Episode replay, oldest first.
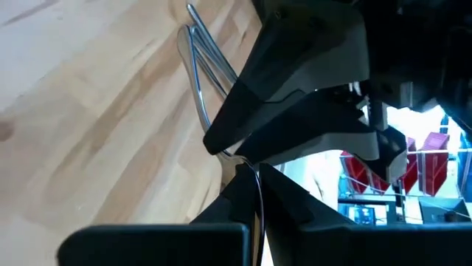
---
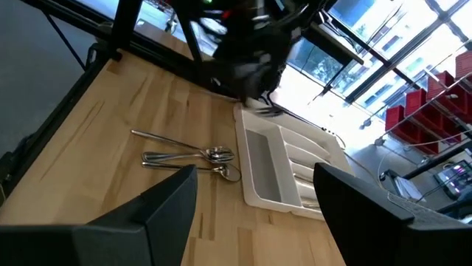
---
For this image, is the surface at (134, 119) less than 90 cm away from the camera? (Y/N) Y
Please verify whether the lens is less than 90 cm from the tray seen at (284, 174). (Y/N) Y
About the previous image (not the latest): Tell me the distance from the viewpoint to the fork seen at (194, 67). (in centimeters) The fork seen at (194, 67) sits about 29.6 cm away.
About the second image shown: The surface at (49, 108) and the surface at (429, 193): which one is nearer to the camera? The surface at (49, 108) is closer to the camera.
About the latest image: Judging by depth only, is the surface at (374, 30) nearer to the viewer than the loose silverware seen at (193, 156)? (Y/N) N
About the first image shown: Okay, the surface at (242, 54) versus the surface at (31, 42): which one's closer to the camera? The surface at (31, 42), it seems.
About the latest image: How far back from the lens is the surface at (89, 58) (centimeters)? It's roughly 48.7 cm from the lens.
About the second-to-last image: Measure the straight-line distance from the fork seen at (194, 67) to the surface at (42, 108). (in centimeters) 17.0 cm or so.
